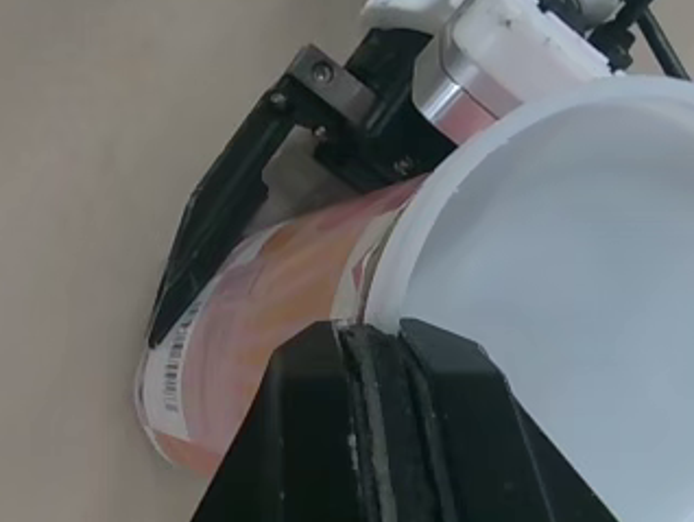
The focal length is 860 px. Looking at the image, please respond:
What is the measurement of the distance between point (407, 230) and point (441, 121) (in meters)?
0.094

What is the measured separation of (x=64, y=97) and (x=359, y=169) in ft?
0.287

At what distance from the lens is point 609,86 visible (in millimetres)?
99

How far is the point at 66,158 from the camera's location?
0.232 m

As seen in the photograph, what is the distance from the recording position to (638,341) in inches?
4.67

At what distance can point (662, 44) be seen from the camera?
10.43 inches

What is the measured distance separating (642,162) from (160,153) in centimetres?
16.4

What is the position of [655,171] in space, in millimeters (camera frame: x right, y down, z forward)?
(38, -11, 108)

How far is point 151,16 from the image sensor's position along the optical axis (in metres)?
0.243

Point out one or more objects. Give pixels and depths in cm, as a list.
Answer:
- lid [647, 368]: 11.9 cm

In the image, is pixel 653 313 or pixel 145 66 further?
pixel 145 66

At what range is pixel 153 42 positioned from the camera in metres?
0.243

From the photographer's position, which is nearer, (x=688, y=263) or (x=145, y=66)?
(x=688, y=263)

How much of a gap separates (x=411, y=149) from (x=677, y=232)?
10.1 cm

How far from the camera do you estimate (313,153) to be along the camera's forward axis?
0.719ft

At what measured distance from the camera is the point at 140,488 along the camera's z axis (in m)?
0.235

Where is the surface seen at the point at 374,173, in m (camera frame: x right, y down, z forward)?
(0.006, -0.022, 0.210)

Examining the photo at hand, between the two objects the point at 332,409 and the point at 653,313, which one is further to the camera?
the point at 653,313
